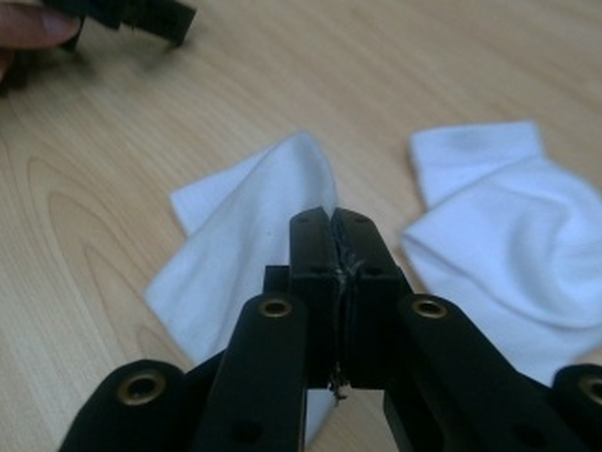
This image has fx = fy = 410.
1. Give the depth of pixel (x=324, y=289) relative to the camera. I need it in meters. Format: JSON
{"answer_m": 0.079}
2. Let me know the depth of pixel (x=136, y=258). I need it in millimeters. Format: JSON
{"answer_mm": 187}
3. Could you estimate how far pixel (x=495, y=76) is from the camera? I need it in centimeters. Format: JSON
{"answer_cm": 25.4}
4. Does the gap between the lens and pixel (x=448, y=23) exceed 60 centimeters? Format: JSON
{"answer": false}
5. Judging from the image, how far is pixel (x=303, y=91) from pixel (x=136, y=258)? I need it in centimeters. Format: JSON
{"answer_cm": 13.6}
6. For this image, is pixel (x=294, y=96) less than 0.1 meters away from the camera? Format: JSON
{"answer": false}
